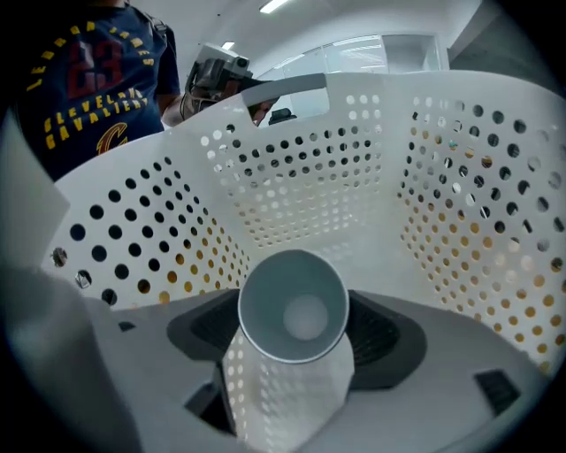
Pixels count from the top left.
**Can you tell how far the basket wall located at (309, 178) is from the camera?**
About 15 cm

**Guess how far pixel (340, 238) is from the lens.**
About 23 cm

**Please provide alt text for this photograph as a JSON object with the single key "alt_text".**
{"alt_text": "A gripper holds a grey cup over a white perforated basket, with a person in a dark basketball jersey in the background."}

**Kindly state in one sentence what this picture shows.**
The picture shows a gripper holding a grey cup above a white basket with many round holes, while a person wearing a dark Cleveland Cavaliers shirt stands nearby.

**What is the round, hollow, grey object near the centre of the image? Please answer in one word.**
Cup

